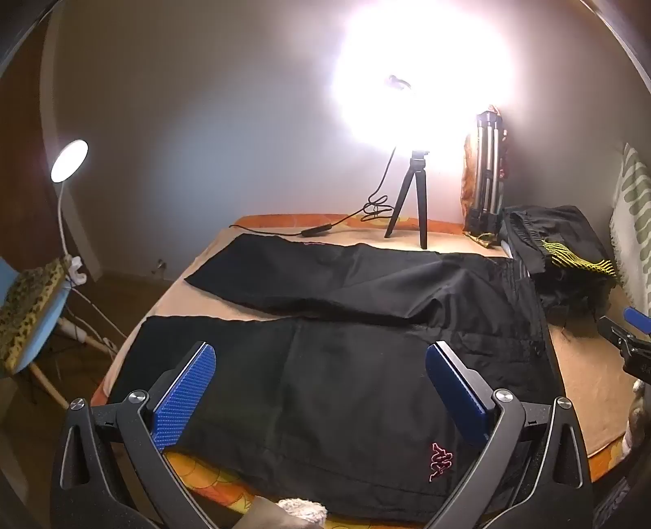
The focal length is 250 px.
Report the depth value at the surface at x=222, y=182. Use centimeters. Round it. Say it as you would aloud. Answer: sixty-five centimetres
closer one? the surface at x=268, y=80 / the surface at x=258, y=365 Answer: the surface at x=258, y=365
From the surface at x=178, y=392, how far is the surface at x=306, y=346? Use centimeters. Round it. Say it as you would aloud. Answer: twenty-four centimetres
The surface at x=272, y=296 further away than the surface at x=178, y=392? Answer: yes
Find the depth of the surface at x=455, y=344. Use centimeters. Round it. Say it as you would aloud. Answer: twenty-seven centimetres
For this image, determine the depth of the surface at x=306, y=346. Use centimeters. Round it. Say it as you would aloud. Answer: thirty centimetres
